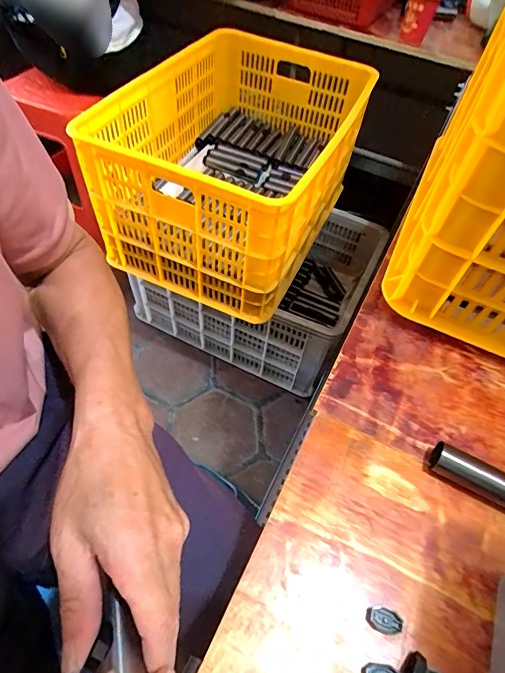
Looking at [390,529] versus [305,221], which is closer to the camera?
[390,529]

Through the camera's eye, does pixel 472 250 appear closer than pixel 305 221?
Yes

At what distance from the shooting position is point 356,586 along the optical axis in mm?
286

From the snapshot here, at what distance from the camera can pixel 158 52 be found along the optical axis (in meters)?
1.00

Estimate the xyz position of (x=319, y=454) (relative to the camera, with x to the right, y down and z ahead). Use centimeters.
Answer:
(5.8, 10.1, 34.0)

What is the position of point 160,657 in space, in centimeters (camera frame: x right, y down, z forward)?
(-4.7, 16.6, 20.5)

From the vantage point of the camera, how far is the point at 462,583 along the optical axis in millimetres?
293

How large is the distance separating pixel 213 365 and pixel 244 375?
0.09m

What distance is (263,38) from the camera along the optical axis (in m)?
0.86

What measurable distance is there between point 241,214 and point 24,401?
429mm

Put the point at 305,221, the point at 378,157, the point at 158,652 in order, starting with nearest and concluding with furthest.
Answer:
the point at 158,652 → the point at 305,221 → the point at 378,157

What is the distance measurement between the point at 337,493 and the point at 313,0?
1001 millimetres

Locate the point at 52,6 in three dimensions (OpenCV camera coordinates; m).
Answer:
(-0.427, -0.705, 0.848)

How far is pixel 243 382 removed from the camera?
1.11 metres

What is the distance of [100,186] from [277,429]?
688mm

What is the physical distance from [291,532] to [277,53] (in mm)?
1000

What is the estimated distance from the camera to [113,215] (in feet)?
2.54

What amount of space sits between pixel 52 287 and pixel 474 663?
0.43 meters

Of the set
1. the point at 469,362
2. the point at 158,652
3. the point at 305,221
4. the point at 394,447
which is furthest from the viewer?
the point at 305,221

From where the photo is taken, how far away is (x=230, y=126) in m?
1.08

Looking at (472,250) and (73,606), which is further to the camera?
(472,250)

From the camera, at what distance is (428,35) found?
0.95m

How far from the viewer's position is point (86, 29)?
2.886 ft
